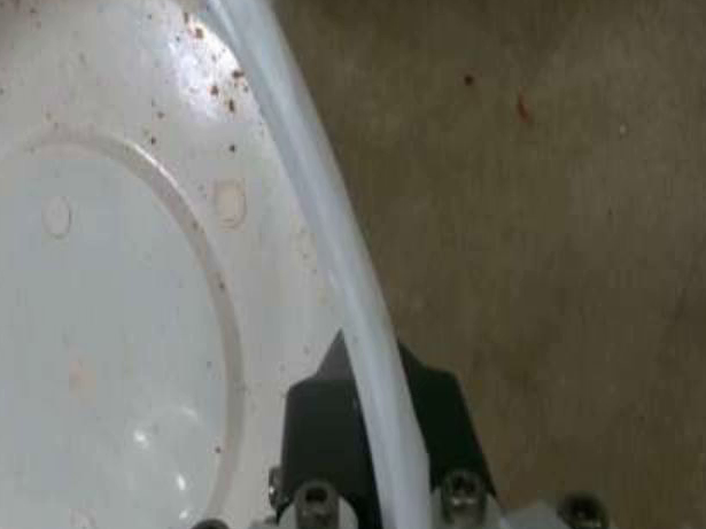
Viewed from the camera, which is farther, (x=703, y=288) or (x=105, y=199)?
(x=703, y=288)

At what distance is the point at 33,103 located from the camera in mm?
178

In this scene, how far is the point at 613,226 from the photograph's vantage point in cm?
66.8

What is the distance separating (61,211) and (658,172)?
0.641m

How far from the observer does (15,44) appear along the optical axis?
174 mm

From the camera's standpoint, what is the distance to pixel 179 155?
174mm

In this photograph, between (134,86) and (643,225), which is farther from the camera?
(643,225)

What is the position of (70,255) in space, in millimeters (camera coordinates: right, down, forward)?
(-94, -2, 180)

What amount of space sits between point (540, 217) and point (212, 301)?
58.0 cm

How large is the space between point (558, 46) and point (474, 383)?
0.318 metres

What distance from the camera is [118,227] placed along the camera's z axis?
0.583ft

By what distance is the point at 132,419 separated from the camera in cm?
18.1

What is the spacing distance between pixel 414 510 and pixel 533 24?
64.5 centimetres

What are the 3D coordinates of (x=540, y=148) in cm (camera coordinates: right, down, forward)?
(21.7, -9.9, 67.9)

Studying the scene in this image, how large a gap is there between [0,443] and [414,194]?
588 mm

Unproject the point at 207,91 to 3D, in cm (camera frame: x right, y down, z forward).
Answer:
(-4.4, -3.9, 17.0)

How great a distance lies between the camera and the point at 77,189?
0.178 metres

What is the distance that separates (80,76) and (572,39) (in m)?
0.599

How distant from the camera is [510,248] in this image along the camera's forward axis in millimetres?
704

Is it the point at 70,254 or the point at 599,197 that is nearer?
the point at 70,254

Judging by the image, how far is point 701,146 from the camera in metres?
0.634
